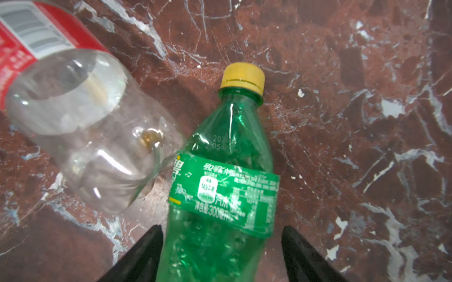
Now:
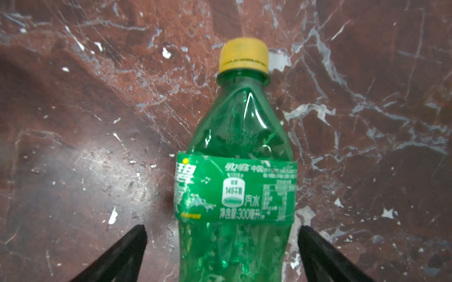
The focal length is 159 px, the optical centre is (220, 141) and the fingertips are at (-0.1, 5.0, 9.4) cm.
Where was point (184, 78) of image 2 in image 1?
[312, 115]
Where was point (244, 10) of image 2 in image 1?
[368, 65]
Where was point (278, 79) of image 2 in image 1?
[392, 124]
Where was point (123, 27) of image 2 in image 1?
[271, 70]
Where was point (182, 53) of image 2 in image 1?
[313, 94]
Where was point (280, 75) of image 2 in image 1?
[394, 121]
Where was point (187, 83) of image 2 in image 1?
[314, 118]
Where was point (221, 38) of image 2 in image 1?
[347, 86]
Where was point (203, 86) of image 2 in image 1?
[327, 122]
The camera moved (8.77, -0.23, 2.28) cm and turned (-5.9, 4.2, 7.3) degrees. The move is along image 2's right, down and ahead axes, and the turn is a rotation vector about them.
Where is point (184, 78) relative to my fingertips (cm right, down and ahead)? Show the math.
Match in image 1: (312, 115)
Lens distortion: small
Without the rotation = (312, 115) rotated by (5.9, -4.2, -7.3) degrees = (294, 88)
Disparity in x = 294 − 184 = 110 px
Pixels from centre = 294 − 220 = 74 px
Depth = (focal length × move right − pixels from centre × move ahead) ÷ disparity = (159 × 8.77 − 74 × 2.28) ÷ 110 = (1394.43 − 168.72) ÷ 110 = 1225.71 ÷ 110 = 11.1 cm
Right of the camera ≈ -2.5 cm
Down from the camera ≈ -4.1 cm
Offset = (right, down, depth) − fingertips = (-2.5, -4.1, 11.1) − (-0.1, 5.0, 9.4) = (-2.4, -9.1, 1.7) cm
Between the fingers? no
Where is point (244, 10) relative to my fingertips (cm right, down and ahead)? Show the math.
Match in image 1: (368, 65)
Lens distortion: small
Without the rotation = (368, 65) rotated by (5.9, -4.2, -7.3) degrees = (344, 31)
Disparity in x = 344 − 244 = 100 px
Pixels from centre = 344 − 220 = 124 px
Depth = (focal length × move right − pixels from centre × move ahead) ÷ disparity = (159 × 8.77 − 124 × 2.28) ÷ 100 = (1394.43 − 282.72) ÷ 100 = 1111.71 ÷ 100 = 11.1 cm
Right of the camera ≈ 1.7 cm
Down from the camera ≈ -8.6 cm
Offset = (right, down, depth) − fingertips = (1.7, -8.6, 11.1) − (-0.1, 5.0, 9.4) = (1.8, -13.6, 1.7) cm
Between the fingers? no
